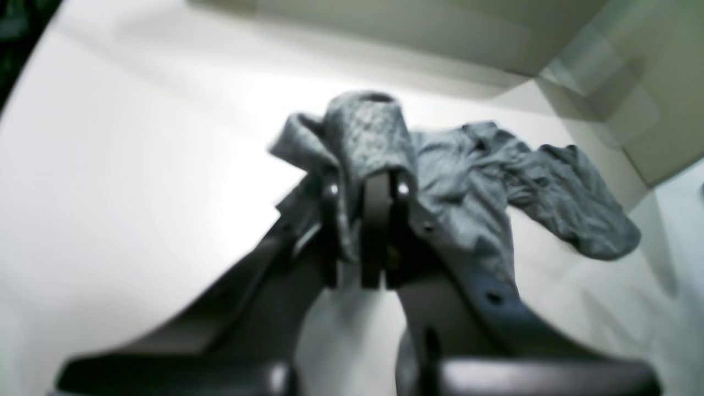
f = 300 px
(1) For my depth test, please say which of pixel <450, 119> and pixel <464, 309> is the farther object.
Options: pixel <464, 309> | pixel <450, 119>
Solution: pixel <450, 119>
(2) For my depth test, please say which of pixel <31, 68> and pixel <374, 83> is the farther object.
Options: pixel <31, 68> | pixel <374, 83>
Solution: pixel <374, 83>
(3) For my depth test, please say which of pixel <184, 260> and pixel <576, 263> is the farther object.
Options: pixel <184, 260> | pixel <576, 263>
Solution: pixel <576, 263>
(4) I'd like the distance from the camera to pixel <76, 249>.
Options: 15.9 in | 23.9 in | 7.1 in | 10.6 in
Solution: 10.6 in
(5) Measure the straight-line distance from pixel <31, 68> to pixel <576, 263>.
Options: 31.1 in | 17.1 in
Solution: 31.1 in
